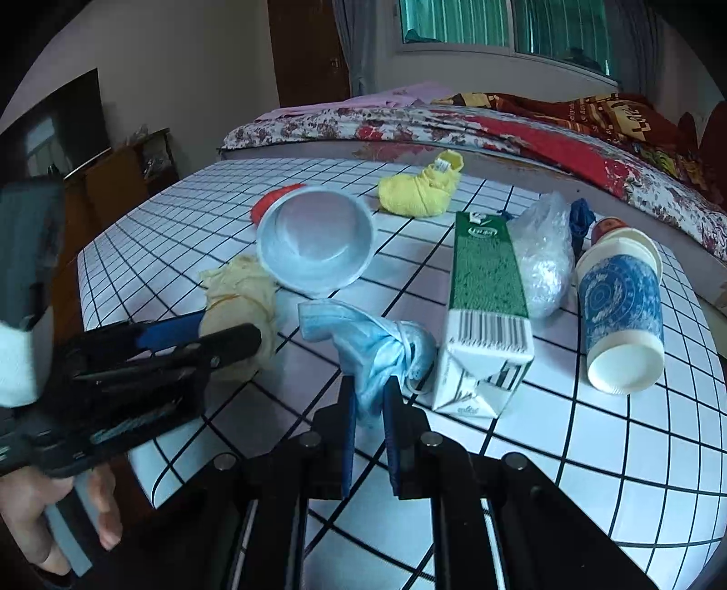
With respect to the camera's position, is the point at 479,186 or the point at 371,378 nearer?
the point at 371,378

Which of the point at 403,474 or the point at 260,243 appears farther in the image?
the point at 260,243

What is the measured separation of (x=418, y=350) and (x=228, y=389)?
0.117 m

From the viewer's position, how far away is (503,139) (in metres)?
0.375

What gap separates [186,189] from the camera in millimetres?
523

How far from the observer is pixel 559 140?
0.346 meters

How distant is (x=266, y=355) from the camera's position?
155mm

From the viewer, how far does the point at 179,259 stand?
282 millimetres

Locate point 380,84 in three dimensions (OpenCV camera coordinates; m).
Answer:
(0.108, -1.673, 1.533)

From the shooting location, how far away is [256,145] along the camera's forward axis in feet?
2.136

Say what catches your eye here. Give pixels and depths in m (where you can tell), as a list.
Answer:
- blue-patterned paper cup (620, 309)
- clear plastic bag (543, 253)
- crumpled light-blue face mask (373, 344): 0.108 m
- green carton (486, 295): 0.116 m

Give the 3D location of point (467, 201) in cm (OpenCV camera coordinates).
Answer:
(12.9, -14.1, 31.6)

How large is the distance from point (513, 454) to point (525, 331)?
5.2 centimetres

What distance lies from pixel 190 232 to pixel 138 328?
0.262m

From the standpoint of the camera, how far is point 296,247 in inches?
8.54

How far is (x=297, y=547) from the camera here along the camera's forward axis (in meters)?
0.041

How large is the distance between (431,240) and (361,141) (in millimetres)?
396

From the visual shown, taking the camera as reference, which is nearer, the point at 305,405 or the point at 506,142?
the point at 305,405
